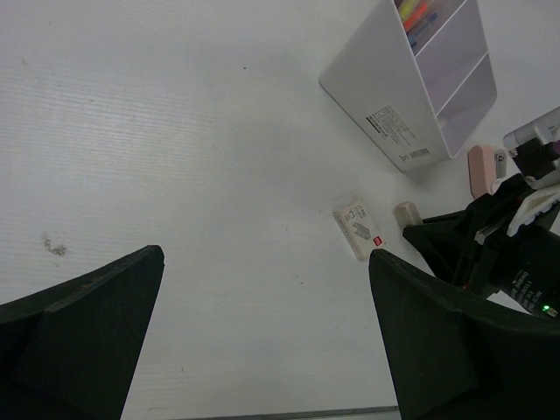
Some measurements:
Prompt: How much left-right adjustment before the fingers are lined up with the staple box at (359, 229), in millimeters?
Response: right: 86 mm

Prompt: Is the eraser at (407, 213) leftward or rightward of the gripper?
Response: right

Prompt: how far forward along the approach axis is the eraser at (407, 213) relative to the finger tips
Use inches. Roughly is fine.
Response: 6 in

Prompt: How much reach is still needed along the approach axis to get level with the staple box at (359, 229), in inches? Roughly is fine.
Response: 5 in

